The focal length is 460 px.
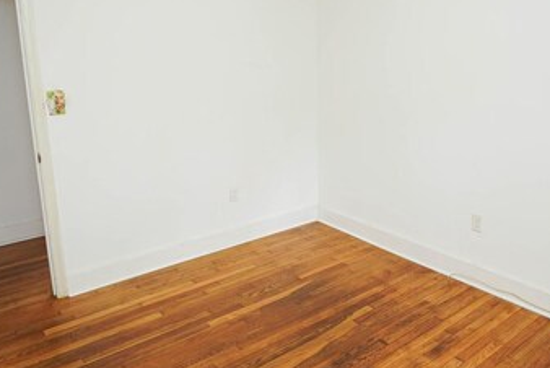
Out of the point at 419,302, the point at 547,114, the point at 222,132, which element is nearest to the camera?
the point at 547,114

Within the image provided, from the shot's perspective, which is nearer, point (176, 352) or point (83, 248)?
point (176, 352)

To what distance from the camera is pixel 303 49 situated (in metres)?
3.90

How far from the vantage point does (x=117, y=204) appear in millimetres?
3279

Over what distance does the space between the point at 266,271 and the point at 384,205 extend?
1079 millimetres

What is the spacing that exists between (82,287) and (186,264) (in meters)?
0.71

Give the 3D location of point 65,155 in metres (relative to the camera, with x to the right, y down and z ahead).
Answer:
(-1.30, -0.19, 3.01)

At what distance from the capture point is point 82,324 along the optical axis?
2902mm

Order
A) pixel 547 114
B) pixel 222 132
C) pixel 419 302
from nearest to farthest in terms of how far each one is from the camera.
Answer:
pixel 547 114, pixel 419 302, pixel 222 132

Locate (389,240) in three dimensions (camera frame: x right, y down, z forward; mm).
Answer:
(933, 438, 3649)

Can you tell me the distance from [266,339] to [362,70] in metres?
2.14

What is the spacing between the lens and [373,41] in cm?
343

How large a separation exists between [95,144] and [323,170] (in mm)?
1986

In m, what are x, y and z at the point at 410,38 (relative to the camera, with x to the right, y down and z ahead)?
(0.98, -1.05, 3.13)

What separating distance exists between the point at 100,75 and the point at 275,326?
1.92 meters

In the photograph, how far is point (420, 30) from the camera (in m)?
3.05

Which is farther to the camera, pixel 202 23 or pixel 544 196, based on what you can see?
pixel 202 23

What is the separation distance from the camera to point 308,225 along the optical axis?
425 cm

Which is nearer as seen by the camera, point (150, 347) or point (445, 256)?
point (150, 347)

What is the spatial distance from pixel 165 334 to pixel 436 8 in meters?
2.66

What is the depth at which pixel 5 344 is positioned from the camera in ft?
9.03

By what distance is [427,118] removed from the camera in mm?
3170

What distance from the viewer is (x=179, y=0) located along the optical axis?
10.5 feet
